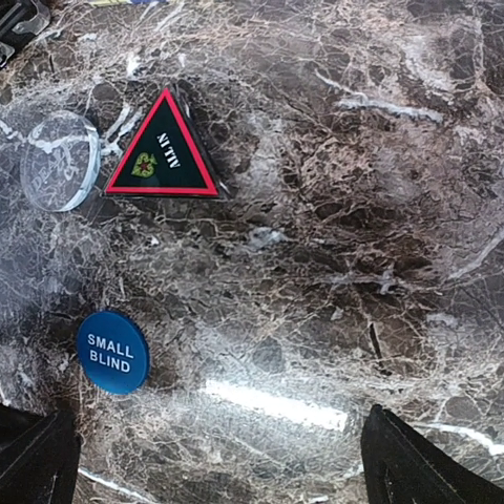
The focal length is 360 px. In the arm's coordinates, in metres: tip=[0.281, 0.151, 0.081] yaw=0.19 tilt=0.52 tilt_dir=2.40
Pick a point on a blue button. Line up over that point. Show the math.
Blue button: at (113, 351)
Spot straight below the gripper: (270, 358)
Error right in the picture ~ -0.085 m
Error up in the picture ~ -0.005 m
Picture right, in the arm's axes = (cos(yaw), sin(yaw)) = (cos(0.19), sin(0.19)) = (0.982, 0.189)
Picture up, in the arm's axes = (-sin(yaw), cos(yaw)) = (-0.189, 0.982)
Move = error right * picture right + error up * picture up = -0.085 * (0.982, 0.189) + (-0.005) * (-0.189, 0.982) = (-0.083, -0.021) m
Target = tip + move = (0.281, 0.151) + (-0.083, -0.021) = (0.198, 0.130) m
Distance to move = sqrt((-0.083)**2 + (-0.021)**2) = 0.086 m
Lined up before the move (within 0.02 m)? 0.086 >= 0.02, so no
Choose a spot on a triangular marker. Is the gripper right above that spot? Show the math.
Triangular marker: at (164, 162)
Spot straight below the gripper: (270, 358)
Error right in the picture ~ -0.048 m
Error up in the picture ~ 0.091 m
Picture right, in the arm's axes = (cos(yaw), sin(yaw)) = (cos(0.19), sin(0.19)) = (0.982, 0.189)
Picture up, in the arm's axes = (-sin(yaw), cos(yaw)) = (-0.189, 0.982)
Move = error right * picture right + error up * picture up = -0.048 * (0.982, 0.189) + 0.091 * (-0.189, 0.982) = (-0.064, 0.080) m
Target = tip + move = (0.281, 0.151) + (-0.064, 0.080) = (0.217, 0.231) m
Distance to move = sqrt((-0.064)**2 + 0.080**2) = 0.102 m
Lined up (within 0.02 m)? 0.102 >= 0.02, so no
